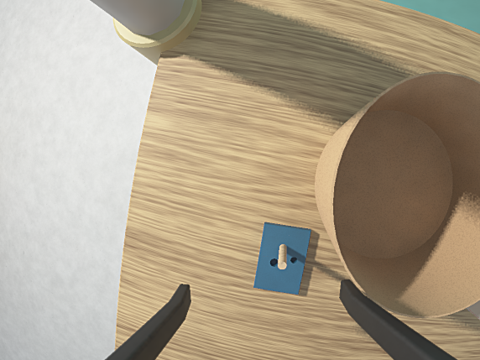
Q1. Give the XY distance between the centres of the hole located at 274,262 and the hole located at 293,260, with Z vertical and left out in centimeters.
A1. About 1.7 cm

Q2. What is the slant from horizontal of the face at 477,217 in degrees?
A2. About 88°

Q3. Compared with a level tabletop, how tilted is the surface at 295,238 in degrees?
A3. About 0°

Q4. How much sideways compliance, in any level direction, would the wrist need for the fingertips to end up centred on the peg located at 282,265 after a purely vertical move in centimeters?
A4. About 0.8 cm

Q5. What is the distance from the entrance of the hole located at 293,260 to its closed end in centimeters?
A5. About 0.6 cm

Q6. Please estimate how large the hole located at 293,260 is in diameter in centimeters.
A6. About 0.6 cm

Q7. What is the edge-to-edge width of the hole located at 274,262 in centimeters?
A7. About 0.8 cm

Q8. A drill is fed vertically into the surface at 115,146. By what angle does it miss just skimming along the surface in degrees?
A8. About 90°

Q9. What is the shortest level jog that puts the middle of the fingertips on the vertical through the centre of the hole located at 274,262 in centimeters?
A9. About 1.5 cm

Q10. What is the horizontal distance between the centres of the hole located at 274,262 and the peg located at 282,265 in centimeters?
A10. About 1.6 cm

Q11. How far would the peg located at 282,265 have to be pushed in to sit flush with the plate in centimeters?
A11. About 4.8 cm

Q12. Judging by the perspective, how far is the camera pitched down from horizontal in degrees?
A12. About 81°

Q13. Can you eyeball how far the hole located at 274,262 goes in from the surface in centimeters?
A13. About 0.6 cm

